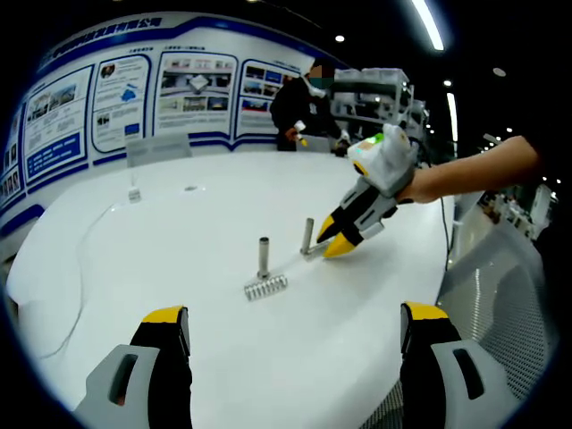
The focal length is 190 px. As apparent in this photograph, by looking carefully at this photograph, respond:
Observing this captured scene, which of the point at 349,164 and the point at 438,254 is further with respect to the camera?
the point at 349,164

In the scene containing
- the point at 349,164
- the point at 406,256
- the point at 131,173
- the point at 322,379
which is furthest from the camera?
the point at 349,164

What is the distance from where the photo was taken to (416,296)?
218 mm

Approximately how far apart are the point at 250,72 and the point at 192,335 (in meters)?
2.62

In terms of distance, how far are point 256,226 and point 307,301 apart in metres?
0.18

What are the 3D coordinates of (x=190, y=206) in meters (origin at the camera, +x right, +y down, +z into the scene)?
(-0.233, -0.030, 0.394)

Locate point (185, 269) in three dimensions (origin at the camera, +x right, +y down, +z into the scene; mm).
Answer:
(-146, 70, 225)

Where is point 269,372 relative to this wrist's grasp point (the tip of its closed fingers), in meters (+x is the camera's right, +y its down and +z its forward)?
(-0.023, 0.078, 0.011)

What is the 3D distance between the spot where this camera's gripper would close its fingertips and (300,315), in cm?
8.9

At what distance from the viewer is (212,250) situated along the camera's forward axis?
270 millimetres

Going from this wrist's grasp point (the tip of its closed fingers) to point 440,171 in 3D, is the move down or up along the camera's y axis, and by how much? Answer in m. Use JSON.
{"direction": "up", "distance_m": 0.124}

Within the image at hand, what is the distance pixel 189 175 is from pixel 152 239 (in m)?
0.41

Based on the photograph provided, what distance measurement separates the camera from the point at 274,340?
15.8cm

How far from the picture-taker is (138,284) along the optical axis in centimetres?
17.8

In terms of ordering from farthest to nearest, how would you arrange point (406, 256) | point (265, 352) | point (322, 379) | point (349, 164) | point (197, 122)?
1. point (197, 122)
2. point (349, 164)
3. point (406, 256)
4. point (265, 352)
5. point (322, 379)

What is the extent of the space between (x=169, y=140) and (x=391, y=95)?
2775 millimetres

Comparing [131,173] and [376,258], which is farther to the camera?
[131,173]

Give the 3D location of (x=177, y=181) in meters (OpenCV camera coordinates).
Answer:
(-0.379, -0.123, 0.538)

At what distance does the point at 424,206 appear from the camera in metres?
0.61

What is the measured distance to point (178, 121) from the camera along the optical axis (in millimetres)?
1601

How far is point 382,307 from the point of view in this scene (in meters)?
0.20

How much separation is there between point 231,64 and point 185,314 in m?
2.52

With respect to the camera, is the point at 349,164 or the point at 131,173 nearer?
the point at 131,173

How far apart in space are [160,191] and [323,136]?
4.745ft

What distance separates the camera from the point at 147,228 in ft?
0.95

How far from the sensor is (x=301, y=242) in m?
0.32

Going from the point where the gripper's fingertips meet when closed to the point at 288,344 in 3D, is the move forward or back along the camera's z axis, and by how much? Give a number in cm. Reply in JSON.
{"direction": "forward", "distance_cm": 4.1}
